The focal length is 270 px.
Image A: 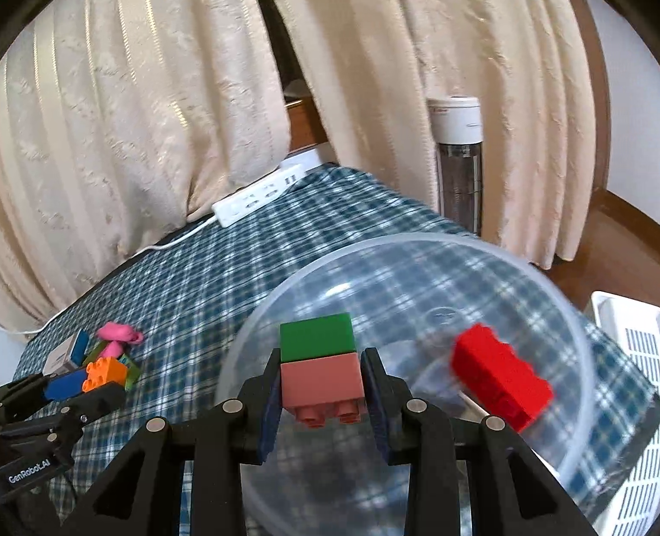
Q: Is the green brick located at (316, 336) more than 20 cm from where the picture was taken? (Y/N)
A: N
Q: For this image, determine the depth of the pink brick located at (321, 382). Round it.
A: 9 cm
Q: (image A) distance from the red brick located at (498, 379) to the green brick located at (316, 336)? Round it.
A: 9 cm
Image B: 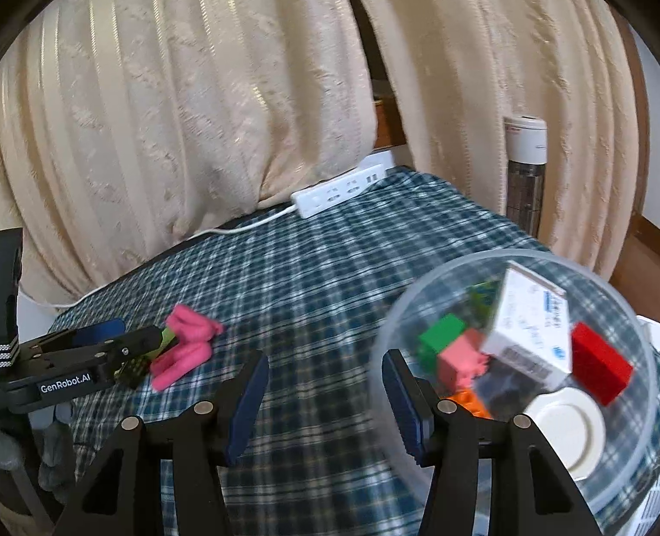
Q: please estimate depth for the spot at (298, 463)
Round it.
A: 14 cm
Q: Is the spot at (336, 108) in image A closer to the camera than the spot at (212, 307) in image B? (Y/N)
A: N
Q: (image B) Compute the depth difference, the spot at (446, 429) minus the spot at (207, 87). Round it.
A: -28 cm
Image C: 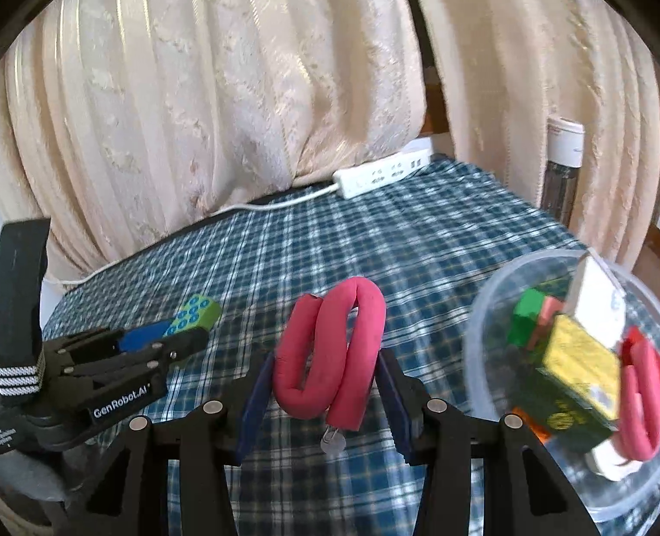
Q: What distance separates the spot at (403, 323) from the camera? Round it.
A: 21 cm
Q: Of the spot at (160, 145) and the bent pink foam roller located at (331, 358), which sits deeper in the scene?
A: the spot at (160, 145)
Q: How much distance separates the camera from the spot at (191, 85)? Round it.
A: 36 cm
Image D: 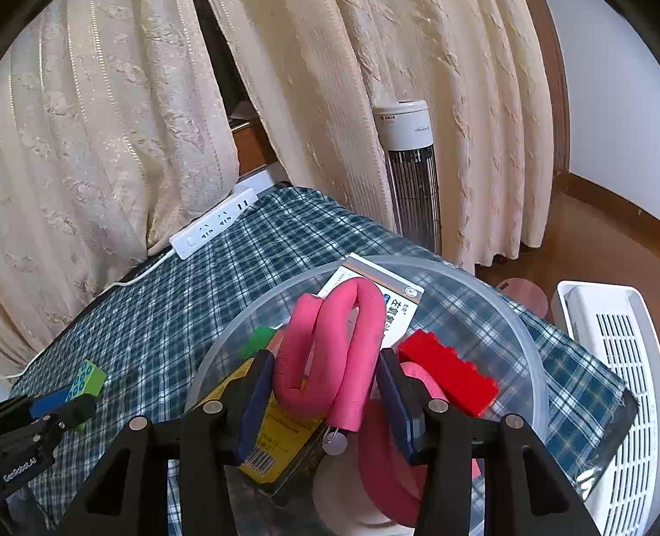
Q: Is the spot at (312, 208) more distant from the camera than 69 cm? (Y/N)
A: N
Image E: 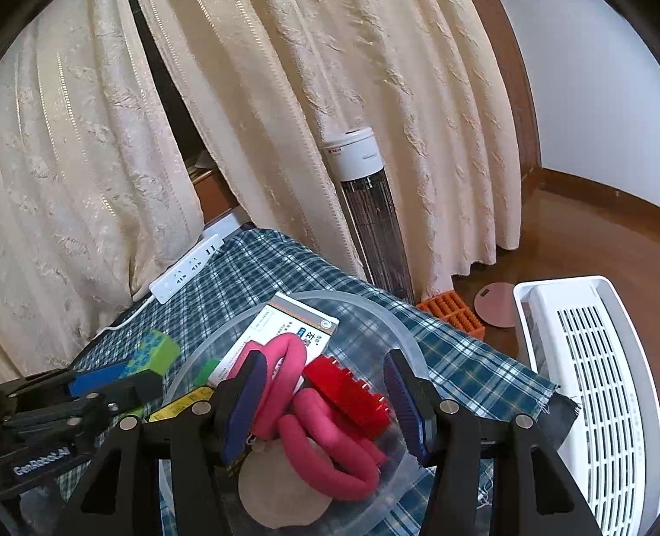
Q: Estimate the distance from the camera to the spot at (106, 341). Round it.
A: 44 cm
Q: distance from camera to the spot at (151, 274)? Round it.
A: 45 cm
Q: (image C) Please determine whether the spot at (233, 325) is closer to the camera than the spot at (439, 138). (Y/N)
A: Y
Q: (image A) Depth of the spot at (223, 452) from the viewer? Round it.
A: 5 cm
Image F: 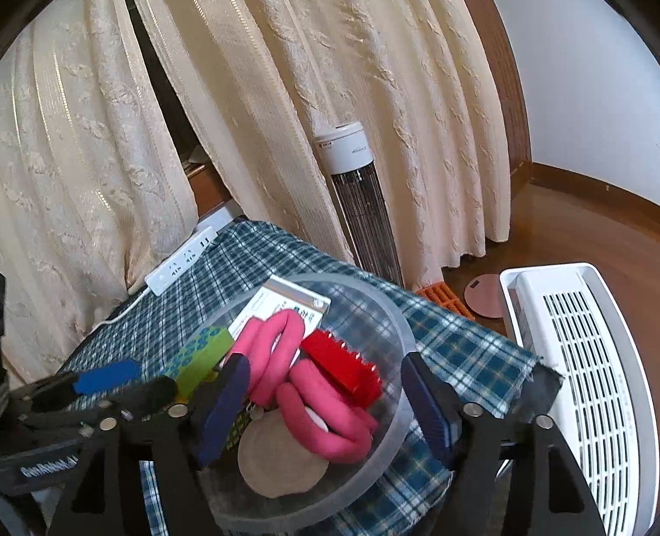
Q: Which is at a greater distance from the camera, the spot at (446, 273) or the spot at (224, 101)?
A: the spot at (446, 273)
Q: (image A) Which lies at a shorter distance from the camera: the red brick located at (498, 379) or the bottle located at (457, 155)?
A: the red brick
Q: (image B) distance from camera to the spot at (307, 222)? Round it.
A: 44 cm
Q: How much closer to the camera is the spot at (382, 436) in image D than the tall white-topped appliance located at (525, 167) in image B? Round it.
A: 34 cm
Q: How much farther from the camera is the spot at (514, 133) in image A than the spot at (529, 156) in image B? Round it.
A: 12 cm
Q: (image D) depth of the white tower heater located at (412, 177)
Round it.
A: 55 cm
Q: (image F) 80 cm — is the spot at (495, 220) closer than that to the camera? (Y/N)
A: N
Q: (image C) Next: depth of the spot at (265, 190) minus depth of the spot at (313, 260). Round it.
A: 18 cm
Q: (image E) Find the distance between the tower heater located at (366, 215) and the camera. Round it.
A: 62 cm
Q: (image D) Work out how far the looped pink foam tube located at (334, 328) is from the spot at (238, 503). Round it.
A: 14 cm
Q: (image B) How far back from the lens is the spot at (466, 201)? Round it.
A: 37 cm
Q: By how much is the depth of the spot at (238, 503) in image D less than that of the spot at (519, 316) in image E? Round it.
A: 19 cm
